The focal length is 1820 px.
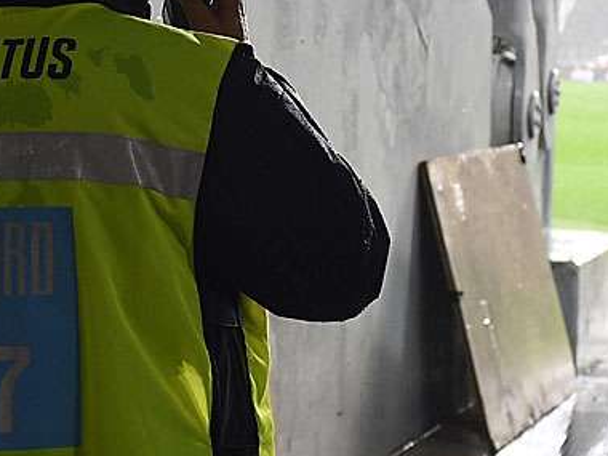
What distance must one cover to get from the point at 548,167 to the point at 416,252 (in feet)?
9.97

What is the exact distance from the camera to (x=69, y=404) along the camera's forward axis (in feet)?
6.69

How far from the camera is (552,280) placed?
331 inches

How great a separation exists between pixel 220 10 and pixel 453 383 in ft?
18.0

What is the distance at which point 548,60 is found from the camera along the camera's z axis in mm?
10005

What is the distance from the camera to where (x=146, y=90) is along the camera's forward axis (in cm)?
201

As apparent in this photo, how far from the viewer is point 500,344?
7479mm

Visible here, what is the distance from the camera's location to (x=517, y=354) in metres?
7.68

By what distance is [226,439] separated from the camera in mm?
2129

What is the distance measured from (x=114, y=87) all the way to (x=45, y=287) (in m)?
0.24

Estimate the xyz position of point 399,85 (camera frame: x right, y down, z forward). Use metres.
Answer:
(0.36, -0.54, 6.88)

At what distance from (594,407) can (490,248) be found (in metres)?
0.94

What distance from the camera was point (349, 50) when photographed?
625 centimetres

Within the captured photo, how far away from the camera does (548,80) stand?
10.0 metres

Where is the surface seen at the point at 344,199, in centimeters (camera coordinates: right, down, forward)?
(5, -3, 202)

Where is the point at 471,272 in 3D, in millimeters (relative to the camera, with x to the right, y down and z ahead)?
(677, 181, 7333)

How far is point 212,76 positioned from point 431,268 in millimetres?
5437

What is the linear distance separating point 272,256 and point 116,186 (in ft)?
0.63
